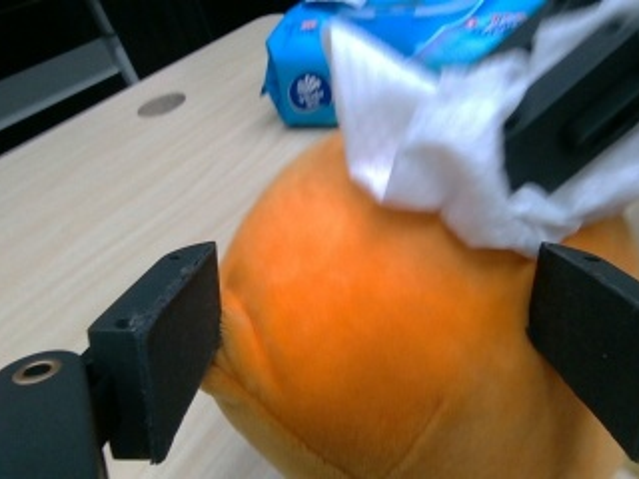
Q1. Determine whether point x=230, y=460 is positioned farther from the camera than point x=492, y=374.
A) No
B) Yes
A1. B) Yes

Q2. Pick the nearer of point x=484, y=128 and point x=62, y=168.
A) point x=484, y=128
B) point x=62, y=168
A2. A) point x=484, y=128

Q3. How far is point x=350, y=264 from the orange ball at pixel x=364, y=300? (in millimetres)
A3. 8 millimetres

